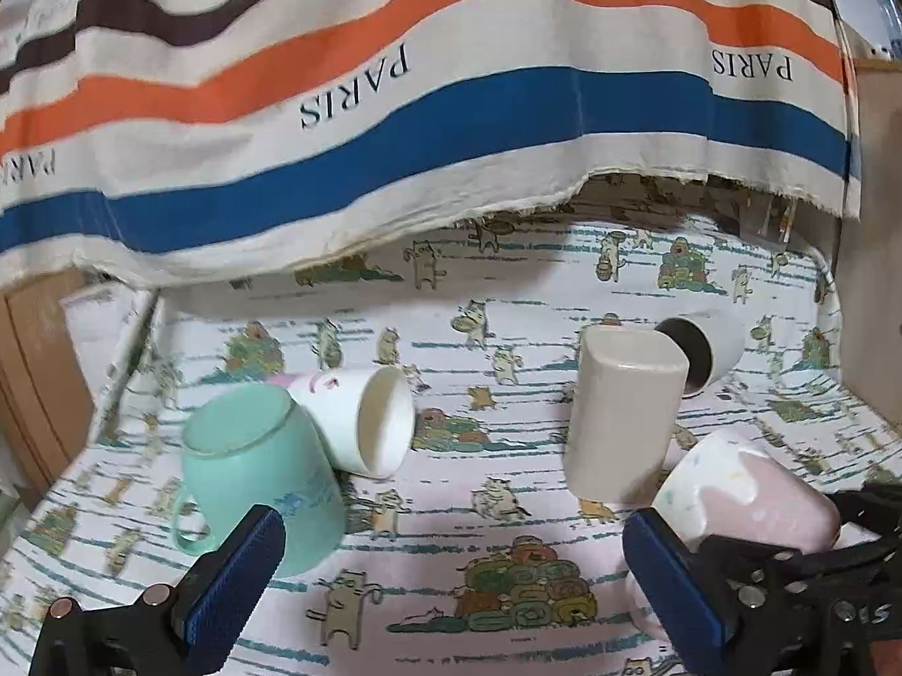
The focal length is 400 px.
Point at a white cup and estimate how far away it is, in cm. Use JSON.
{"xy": [353, 400], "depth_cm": 24.3}
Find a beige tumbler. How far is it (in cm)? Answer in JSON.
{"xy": [633, 370], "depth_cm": 20.7}
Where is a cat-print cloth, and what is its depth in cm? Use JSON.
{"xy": [465, 654], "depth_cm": 16.8}
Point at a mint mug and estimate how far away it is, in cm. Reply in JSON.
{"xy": [251, 447], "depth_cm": 17.7}
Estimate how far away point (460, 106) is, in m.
0.24
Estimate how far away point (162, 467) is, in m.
0.29
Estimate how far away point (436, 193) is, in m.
0.27
